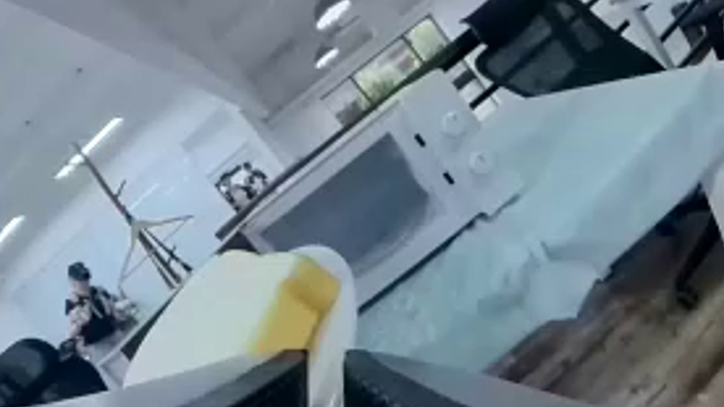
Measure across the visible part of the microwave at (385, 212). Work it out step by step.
Physical size: about 23.5 cm
Endpoints: (339, 146), (419, 260)
Size in the image = sqrt((419 - 339)^2 + (260 - 146)^2) = 139 px
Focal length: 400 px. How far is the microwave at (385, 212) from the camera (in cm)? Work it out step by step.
Depth = focal length * physical size / size in the image = 400 * 23.5 / 139 = 67.6 cm
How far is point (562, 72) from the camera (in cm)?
122.9
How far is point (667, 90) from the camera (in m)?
0.532
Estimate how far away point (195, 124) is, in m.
5.406
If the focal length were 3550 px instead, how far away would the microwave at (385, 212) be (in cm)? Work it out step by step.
Depth = focal length * physical size / size in the image = 3550 * 23.5 / 139 = 600.2 cm
